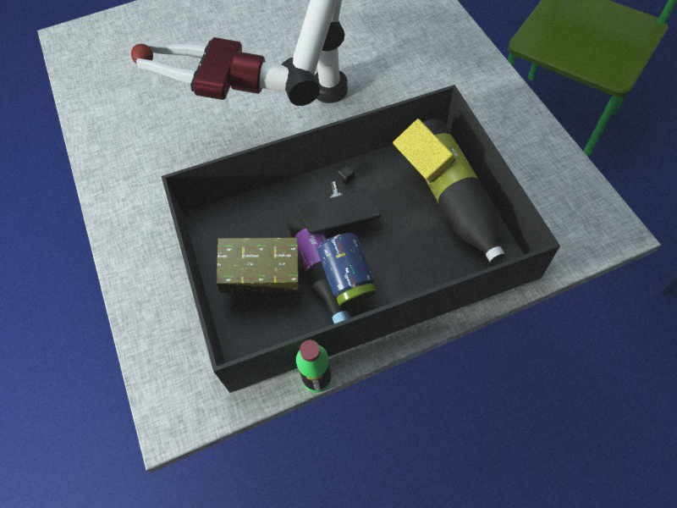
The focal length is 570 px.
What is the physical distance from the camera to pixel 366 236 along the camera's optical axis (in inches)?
43.92

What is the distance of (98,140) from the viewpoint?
1.271 m

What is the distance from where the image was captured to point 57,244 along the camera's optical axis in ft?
7.345

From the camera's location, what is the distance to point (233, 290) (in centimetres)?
101.5

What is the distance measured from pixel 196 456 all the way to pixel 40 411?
0.570 meters

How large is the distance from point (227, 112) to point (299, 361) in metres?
0.665

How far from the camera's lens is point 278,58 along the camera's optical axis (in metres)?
1.370

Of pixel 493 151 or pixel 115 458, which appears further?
pixel 115 458

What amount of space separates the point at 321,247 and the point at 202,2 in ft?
2.885

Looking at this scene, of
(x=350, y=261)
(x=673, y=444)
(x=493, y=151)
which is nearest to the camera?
(x=350, y=261)

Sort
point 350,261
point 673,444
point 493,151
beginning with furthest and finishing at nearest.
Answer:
point 673,444, point 493,151, point 350,261

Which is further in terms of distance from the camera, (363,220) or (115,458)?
(115,458)

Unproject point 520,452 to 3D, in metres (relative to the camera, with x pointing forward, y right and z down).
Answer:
(1.788, 0.568, 0.621)

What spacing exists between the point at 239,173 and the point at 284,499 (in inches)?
43.60

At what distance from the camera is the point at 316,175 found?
119.3cm

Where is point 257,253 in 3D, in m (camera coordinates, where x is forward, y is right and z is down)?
(0.996, -0.141, -0.001)

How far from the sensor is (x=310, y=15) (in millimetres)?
1040

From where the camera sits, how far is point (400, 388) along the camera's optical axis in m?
1.903

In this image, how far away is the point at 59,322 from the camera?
207.5 centimetres

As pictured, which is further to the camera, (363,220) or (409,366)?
(409,366)

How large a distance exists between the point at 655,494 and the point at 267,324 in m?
1.405

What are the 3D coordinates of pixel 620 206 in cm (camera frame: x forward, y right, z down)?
(112.7, 55.7, -9.4)

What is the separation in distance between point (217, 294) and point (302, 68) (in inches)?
17.56
